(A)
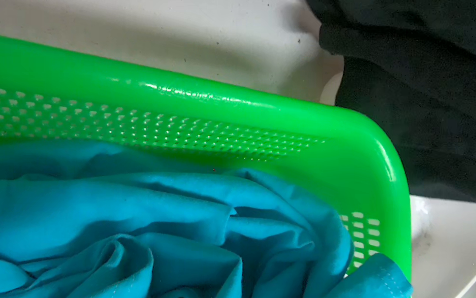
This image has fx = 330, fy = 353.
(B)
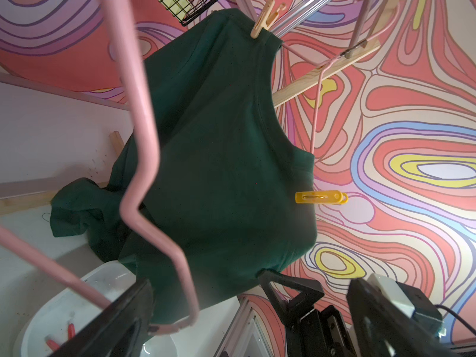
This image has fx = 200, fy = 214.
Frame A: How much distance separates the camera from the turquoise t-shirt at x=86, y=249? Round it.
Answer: 0.16 m
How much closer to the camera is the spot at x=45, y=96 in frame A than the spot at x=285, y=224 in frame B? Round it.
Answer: 0.11 m
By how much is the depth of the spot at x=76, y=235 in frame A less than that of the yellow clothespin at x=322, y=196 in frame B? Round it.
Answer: 0.06 m
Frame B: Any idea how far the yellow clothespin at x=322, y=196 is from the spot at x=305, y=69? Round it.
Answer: 0.55 m
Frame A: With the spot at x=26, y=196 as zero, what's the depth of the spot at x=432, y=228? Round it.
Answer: 0.27 m
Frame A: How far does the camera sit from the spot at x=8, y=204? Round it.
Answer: 0.14 m
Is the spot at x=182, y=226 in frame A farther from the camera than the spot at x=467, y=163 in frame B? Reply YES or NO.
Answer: NO
